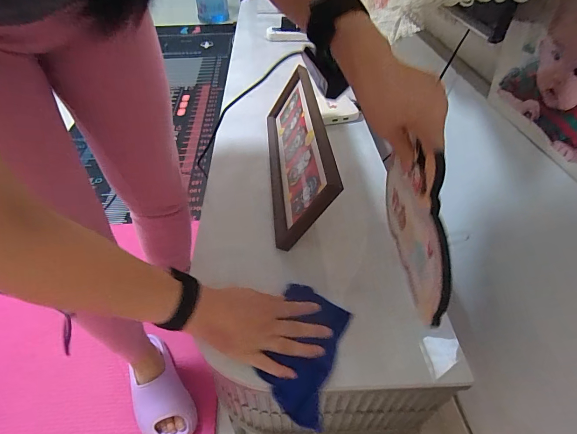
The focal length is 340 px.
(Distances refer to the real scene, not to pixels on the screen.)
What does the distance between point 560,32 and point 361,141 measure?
0.404 metres

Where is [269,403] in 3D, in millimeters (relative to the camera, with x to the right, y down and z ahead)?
(-26, 253, 462)

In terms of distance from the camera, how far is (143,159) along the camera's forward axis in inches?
21.67

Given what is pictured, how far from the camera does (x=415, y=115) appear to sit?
0.321 m

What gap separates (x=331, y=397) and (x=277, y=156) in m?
0.450

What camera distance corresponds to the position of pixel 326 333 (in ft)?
1.407

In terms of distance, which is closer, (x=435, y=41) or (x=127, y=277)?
(x=127, y=277)

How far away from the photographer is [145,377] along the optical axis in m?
0.727

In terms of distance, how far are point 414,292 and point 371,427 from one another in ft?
1.038

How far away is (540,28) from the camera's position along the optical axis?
1.371ft

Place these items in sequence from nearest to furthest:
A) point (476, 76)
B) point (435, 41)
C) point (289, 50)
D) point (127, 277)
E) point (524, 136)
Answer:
1. point (127, 277)
2. point (524, 136)
3. point (476, 76)
4. point (435, 41)
5. point (289, 50)

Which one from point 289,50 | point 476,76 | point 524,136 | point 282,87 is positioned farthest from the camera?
point 289,50

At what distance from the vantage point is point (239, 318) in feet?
1.350

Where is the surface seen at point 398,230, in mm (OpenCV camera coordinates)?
(139, 16, 432)

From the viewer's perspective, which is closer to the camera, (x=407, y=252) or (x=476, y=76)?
(x=407, y=252)

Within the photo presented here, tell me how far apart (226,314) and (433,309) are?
228mm

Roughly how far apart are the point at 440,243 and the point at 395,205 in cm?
15.4

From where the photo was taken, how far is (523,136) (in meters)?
0.486

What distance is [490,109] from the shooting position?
1.791ft

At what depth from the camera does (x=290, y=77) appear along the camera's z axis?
2.516ft

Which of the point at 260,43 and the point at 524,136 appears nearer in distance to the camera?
the point at 524,136

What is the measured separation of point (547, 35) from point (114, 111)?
0.587 metres

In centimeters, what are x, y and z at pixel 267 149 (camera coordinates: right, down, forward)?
(-4.9, -15.4, 76.2)
